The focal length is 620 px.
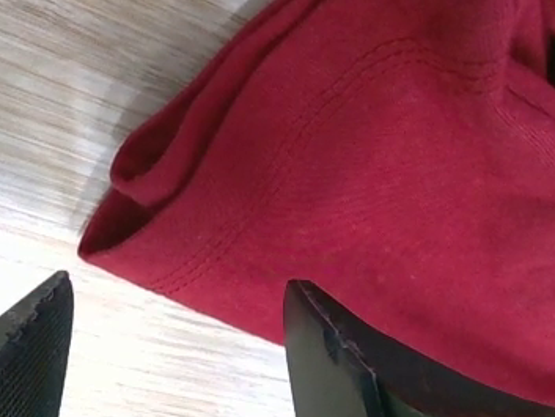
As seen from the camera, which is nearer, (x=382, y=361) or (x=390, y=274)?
(x=382, y=361)

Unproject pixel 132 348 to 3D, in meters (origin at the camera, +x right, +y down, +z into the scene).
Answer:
(-0.047, 0.045, 0.194)

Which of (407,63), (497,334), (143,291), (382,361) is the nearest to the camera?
(382,361)

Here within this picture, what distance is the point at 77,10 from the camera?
12.3cm

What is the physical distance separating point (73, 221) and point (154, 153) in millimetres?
33

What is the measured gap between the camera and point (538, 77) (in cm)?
13.6

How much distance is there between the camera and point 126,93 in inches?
5.40

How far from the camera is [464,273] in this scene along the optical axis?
18.7cm

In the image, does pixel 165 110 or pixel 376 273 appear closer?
pixel 165 110

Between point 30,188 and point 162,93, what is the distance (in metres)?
0.04

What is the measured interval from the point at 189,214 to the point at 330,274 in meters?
0.05

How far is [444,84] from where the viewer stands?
133 mm

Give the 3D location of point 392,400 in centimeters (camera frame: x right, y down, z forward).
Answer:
(1.4, 2.4, 7.8)

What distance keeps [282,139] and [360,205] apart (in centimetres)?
3.1

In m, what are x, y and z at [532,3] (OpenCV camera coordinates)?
(0.050, -0.041, 0.131)

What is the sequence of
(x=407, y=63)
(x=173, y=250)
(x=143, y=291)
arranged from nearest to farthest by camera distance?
(x=407, y=63) < (x=173, y=250) < (x=143, y=291)

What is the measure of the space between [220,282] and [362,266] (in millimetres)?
41

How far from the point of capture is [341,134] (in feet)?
0.47

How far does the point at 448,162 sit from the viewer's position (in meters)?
0.16

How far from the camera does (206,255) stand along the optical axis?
0.16m

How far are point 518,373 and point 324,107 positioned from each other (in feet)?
0.44

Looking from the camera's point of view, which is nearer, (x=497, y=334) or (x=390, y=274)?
(x=390, y=274)

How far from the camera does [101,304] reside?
0.18m
